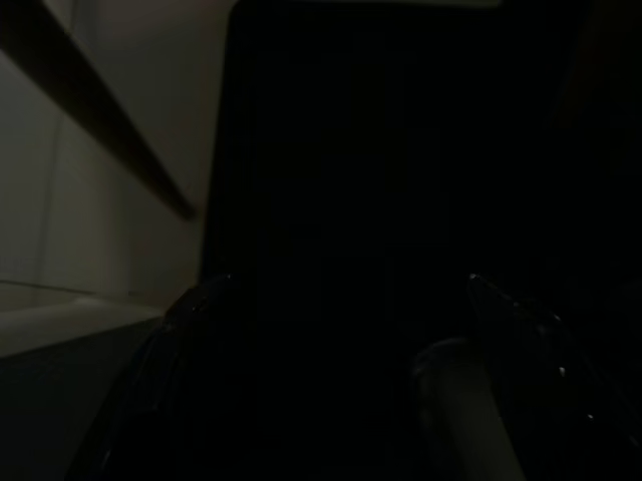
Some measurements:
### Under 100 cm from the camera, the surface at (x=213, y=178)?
yes

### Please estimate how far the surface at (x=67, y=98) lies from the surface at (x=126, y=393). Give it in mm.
380 mm

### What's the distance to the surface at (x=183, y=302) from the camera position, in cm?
8.8 cm

